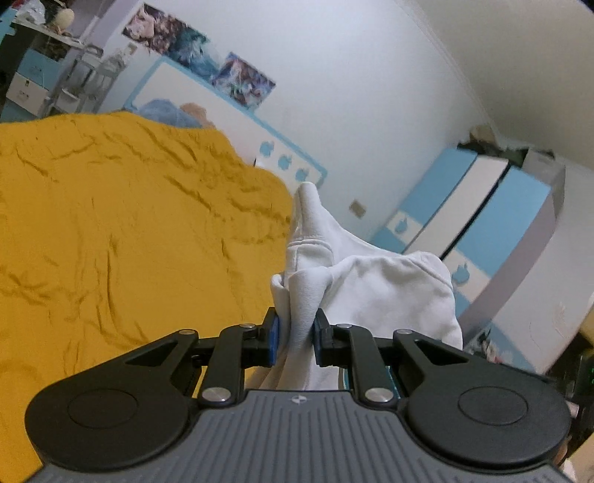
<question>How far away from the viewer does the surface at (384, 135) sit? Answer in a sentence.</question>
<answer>Seen from the camera, the surface at (384, 135) lies at a depth of 204 cm.</answer>
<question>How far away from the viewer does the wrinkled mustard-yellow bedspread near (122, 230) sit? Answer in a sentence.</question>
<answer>Seen from the camera, the wrinkled mustard-yellow bedspread near (122, 230) lies at a depth of 50 cm.</answer>
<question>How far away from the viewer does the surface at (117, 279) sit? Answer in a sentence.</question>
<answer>Seen from the camera, the surface at (117, 279) lies at a depth of 39 cm.</answer>
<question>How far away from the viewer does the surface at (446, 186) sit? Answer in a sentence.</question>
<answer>Seen from the camera, the surface at (446, 186) lies at a depth of 203 cm.</answer>
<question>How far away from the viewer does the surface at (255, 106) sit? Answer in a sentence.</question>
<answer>Seen from the camera, the surface at (255, 106) lies at a depth of 171 cm.</answer>
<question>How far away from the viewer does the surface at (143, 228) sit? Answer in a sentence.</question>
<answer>Seen from the camera, the surface at (143, 228) lies at a depth of 57 cm.</answer>
